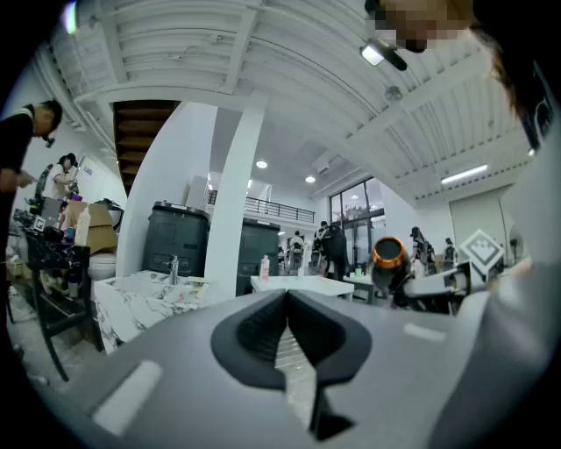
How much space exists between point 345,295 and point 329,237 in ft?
3.333

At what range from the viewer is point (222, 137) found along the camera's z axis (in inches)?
160.65

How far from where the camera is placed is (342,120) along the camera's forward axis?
1.592 m

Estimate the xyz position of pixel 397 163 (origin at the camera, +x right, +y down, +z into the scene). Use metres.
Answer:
(2.506, -1.322, 2.207)

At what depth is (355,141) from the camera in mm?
1839

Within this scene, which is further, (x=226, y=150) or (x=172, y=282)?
(x=226, y=150)

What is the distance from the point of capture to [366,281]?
1159mm

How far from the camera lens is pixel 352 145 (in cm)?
192.1

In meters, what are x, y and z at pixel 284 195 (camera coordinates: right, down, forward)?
(0.085, -1.641, 7.433)

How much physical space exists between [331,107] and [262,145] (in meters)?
4.219

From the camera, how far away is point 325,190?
23.866 ft

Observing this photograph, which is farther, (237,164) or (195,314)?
(237,164)

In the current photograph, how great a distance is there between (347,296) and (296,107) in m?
2.216

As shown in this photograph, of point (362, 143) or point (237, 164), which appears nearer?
point (237, 164)

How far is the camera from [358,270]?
143.4 cm

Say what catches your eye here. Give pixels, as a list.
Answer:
- sink counter (145, 302)

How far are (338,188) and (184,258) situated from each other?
292.97 inches

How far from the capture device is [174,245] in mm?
917
